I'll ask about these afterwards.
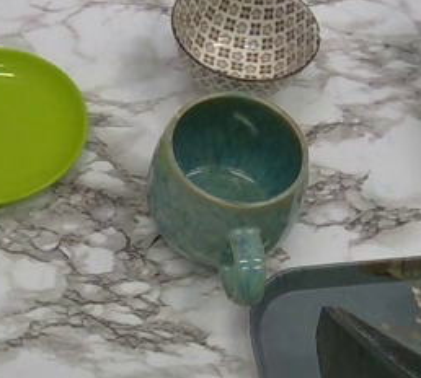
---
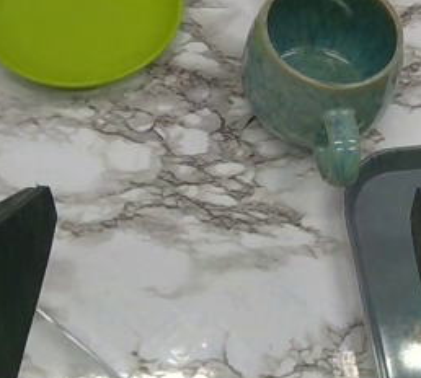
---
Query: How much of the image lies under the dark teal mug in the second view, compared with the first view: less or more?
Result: more
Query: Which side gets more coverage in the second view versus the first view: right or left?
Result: left
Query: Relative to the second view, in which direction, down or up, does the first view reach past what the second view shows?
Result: up
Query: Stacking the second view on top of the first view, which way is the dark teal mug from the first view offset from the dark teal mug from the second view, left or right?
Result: left
